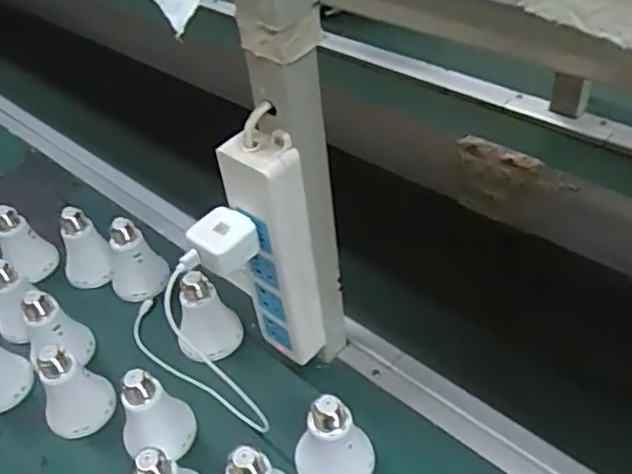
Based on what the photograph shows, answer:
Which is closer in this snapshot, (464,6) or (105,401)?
(464,6)

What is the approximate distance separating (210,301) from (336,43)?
593mm

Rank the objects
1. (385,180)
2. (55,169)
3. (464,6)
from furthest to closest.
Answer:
(55,169) > (385,180) > (464,6)

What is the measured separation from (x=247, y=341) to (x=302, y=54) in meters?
0.335

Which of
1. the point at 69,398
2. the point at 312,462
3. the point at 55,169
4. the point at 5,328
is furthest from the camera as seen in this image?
the point at 55,169

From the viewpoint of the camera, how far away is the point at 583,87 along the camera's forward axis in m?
0.860

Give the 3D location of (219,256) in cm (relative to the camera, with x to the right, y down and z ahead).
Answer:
(-6.9, 1.4, 46.0)

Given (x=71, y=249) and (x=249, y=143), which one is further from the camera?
(x=71, y=249)

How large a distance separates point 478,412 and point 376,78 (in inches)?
24.49

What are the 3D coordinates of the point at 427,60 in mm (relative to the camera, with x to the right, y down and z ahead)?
(182, -289, 1077)

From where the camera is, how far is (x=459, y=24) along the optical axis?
35.3 centimetres

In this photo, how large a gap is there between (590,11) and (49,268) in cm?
67.5

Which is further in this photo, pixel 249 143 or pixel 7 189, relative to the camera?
pixel 7 189

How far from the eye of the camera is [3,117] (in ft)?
3.485

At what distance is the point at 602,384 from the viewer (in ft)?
2.071

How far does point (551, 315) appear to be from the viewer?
65.6 cm

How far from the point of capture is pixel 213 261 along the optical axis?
1.536 ft

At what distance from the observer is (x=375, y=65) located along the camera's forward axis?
1.035 metres

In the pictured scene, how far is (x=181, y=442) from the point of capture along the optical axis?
56.2 centimetres

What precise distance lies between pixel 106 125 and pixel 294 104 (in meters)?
0.662

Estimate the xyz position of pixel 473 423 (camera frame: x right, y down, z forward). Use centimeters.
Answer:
(13.5, 16.0, 56.6)

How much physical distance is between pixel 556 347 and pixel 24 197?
2.404 ft

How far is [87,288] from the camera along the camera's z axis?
2.422 feet
